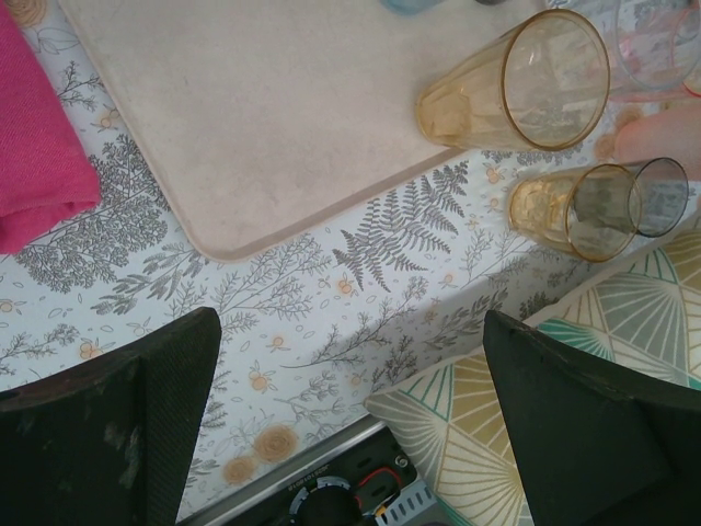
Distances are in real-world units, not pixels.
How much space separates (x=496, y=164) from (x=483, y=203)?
0.040 metres

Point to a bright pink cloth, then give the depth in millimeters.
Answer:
[38, 153], 280 millimeters

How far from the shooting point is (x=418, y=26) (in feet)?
1.218

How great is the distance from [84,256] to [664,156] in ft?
1.705

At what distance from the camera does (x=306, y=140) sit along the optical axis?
14.21 inches

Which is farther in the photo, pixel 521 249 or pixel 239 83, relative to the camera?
pixel 521 249

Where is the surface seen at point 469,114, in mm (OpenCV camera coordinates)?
(85, -103, 294)

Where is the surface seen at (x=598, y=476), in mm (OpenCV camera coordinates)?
(47, 40, 80)

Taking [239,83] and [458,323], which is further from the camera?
[458,323]

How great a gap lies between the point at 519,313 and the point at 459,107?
254mm

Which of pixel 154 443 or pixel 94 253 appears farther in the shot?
pixel 94 253

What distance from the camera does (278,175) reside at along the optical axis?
0.360 m

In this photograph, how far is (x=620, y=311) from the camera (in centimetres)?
37.1

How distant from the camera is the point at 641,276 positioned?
38.6cm

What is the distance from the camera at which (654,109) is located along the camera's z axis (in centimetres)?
46.4

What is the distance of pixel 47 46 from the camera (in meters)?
0.299

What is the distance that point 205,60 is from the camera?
1.076 feet

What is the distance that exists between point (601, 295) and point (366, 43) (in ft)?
1.003
